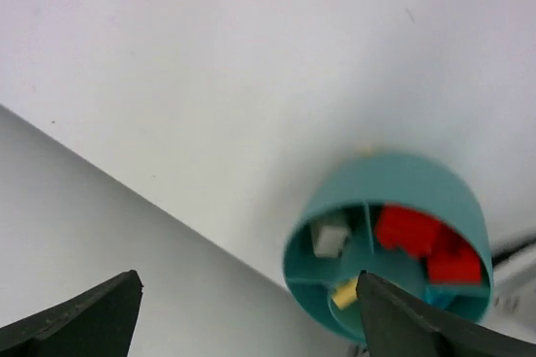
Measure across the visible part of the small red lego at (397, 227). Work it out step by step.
Real size: about 3.7 cm
Endpoints: (377, 221), (434, 240)
Size in pixels = sqrt((434 - 377)^2 + (240 - 221)^2) = 60 px
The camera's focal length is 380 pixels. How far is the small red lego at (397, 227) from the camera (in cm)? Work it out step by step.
Distance = focal length * real size / size in pixels = 380 * 3.7 / 60 = 23.4 cm
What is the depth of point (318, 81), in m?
0.296
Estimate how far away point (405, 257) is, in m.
0.251
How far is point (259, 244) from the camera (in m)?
0.430
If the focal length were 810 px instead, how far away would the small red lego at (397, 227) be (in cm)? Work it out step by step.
Distance = focal length * real size / size in pixels = 810 * 3.7 / 60 = 50.0 cm
